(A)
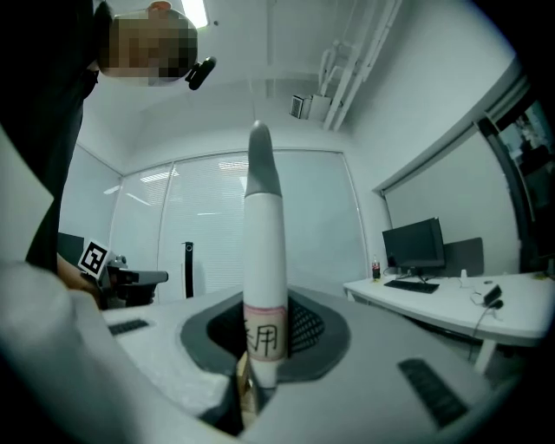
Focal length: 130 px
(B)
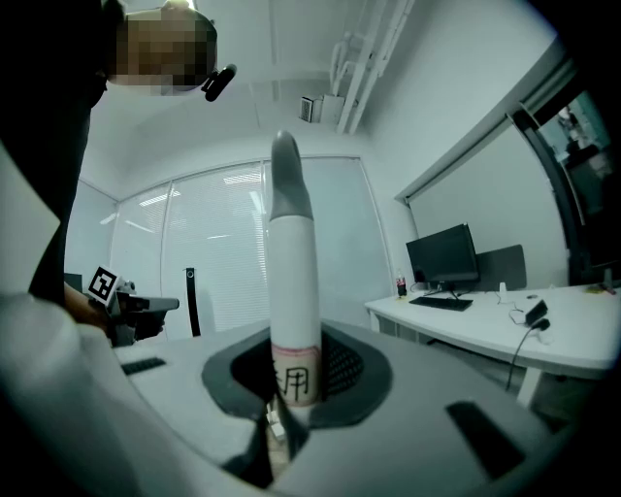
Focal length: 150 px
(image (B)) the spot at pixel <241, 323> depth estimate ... 113 centimetres.
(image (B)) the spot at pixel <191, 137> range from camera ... 141 centimetres.
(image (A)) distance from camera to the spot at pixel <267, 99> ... 174 centimetres.
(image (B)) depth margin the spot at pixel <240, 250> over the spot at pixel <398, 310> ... 43 centimetres.
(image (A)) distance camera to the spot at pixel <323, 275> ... 118 centimetres.
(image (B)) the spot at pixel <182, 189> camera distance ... 129 centimetres.
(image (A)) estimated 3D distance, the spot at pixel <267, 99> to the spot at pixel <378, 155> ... 194 centimetres.
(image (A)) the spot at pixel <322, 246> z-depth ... 125 centimetres.
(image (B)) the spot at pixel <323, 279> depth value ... 126 centimetres.
